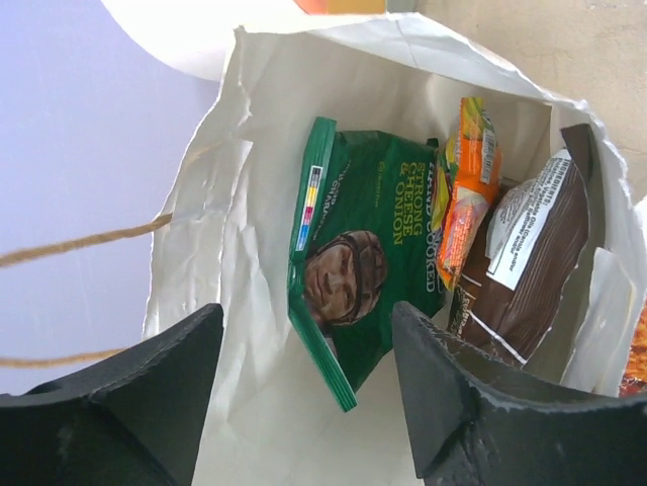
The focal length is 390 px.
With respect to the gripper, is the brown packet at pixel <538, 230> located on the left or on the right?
Right for the brown packet at pixel <538, 230>.
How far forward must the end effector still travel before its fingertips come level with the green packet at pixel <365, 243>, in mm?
Around 143 mm to go.
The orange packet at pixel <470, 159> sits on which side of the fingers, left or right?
I'm going with right.
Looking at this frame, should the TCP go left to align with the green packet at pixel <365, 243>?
no
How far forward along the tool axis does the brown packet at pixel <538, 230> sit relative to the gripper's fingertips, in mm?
The brown packet at pixel <538, 230>: 39 mm.
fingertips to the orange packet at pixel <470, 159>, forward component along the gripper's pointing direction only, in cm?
14.9 cm in the pointing direction.
